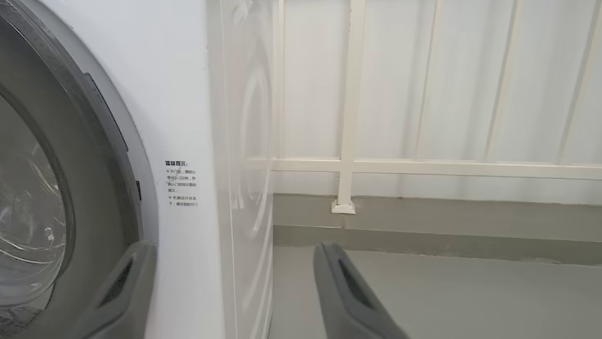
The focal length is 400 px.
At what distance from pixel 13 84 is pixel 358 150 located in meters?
1.182

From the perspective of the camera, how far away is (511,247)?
1265 millimetres

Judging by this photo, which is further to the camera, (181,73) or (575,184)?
(575,184)

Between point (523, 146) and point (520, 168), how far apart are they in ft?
0.293

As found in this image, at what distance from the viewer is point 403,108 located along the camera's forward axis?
139.1 centimetres

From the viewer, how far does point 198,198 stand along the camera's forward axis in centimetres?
37.9

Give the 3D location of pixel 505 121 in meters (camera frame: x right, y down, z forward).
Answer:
(0.611, -0.139, 1.379)

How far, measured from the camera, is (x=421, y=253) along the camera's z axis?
4.223 ft

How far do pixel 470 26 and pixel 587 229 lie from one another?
687mm

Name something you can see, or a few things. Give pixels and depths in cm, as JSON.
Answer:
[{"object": "white railing", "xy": [435, 165], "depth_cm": 136.1}]

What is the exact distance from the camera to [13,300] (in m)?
0.441

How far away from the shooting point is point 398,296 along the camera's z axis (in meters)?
1.071

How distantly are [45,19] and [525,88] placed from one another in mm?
1349

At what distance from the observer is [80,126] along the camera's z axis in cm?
33.2

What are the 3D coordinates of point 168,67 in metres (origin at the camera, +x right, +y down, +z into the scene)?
(-0.115, -0.089, 0.346)

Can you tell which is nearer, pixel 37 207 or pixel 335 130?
pixel 37 207

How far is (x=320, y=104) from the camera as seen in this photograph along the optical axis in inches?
53.45

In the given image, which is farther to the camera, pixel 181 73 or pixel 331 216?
pixel 331 216
